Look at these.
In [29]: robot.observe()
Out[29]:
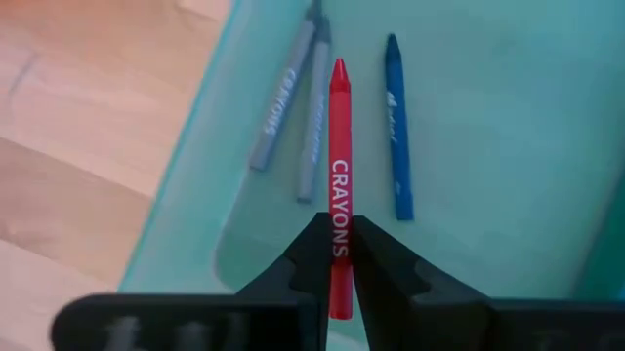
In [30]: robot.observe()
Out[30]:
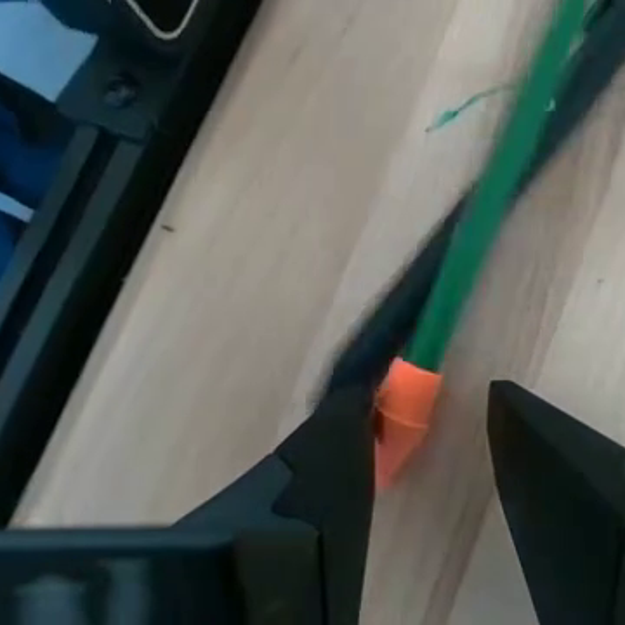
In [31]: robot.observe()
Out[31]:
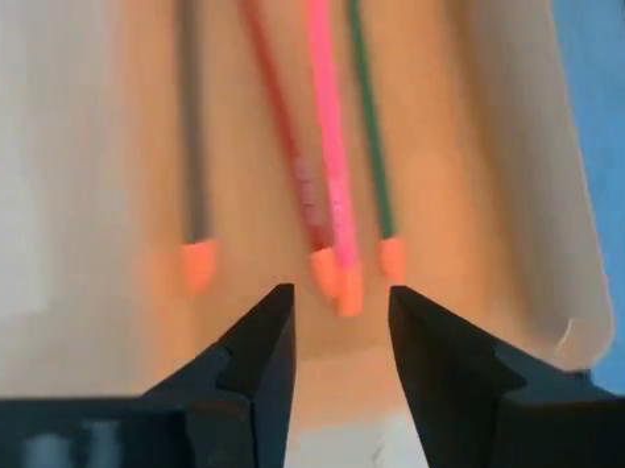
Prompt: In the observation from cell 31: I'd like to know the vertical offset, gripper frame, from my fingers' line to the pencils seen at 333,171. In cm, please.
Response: 0.7cm up

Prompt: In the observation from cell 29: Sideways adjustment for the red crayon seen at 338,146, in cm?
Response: 0.2cm left

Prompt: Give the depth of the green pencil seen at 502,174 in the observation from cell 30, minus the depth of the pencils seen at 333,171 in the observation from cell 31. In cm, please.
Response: -11.0cm

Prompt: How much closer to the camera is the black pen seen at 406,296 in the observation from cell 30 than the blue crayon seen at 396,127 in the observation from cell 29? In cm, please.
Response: 3.7cm

